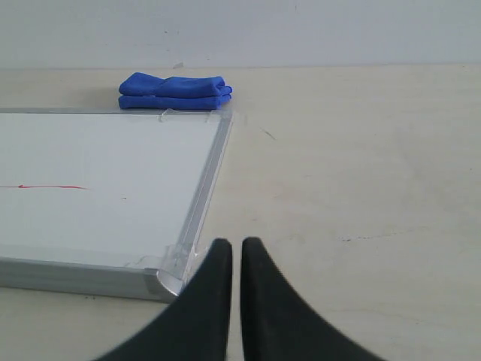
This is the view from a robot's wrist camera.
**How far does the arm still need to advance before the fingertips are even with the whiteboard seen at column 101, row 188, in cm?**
Around 29 centimeters to go.

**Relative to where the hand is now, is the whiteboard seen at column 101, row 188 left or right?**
Left, I think.

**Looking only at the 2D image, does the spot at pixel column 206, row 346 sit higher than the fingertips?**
No.

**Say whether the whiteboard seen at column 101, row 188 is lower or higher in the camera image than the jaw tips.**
In the camera image, the whiteboard seen at column 101, row 188 appears higher than the jaw tips.

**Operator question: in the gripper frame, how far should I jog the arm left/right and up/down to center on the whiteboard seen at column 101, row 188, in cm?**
Move the gripper 15 centimeters left and 10 centimeters down.

